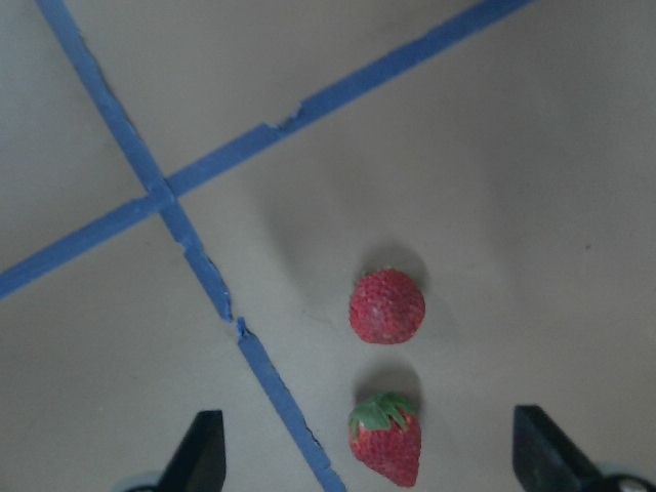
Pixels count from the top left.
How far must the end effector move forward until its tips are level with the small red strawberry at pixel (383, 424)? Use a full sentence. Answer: Only counting the approach direction, the small red strawberry at pixel (383, 424) is forward of the fingertip plane by 3.3 cm.
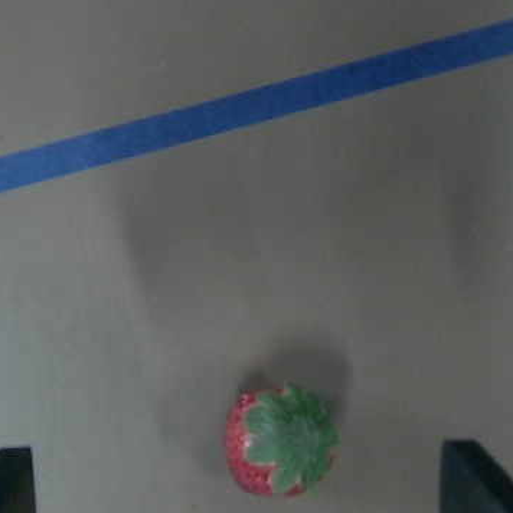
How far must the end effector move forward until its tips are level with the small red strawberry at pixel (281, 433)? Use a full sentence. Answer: Only counting the approach direction, the small red strawberry at pixel (281, 433) is forward of the fingertip plane by 2.3 cm.
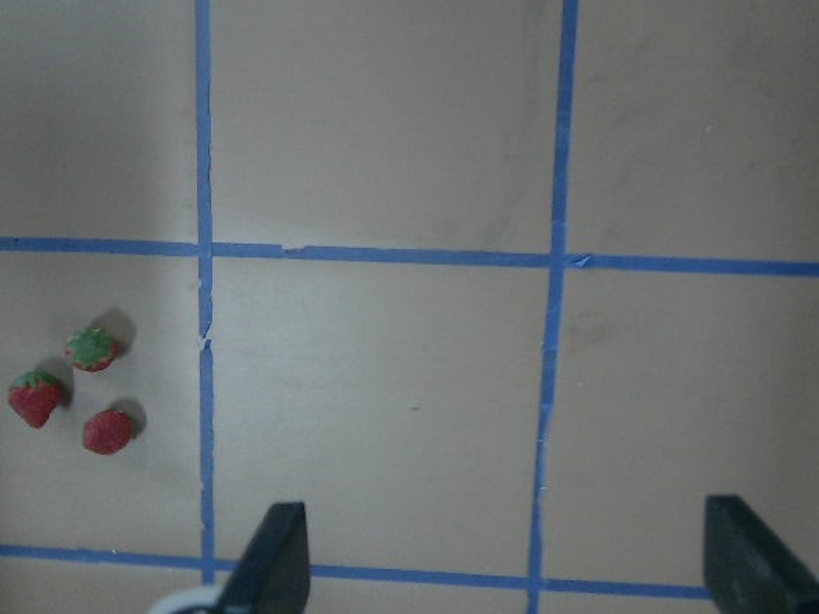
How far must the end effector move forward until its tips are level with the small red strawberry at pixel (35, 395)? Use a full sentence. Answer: Only counting the approach direction, the small red strawberry at pixel (35, 395) is forward of the fingertip plane by 28.5 cm.
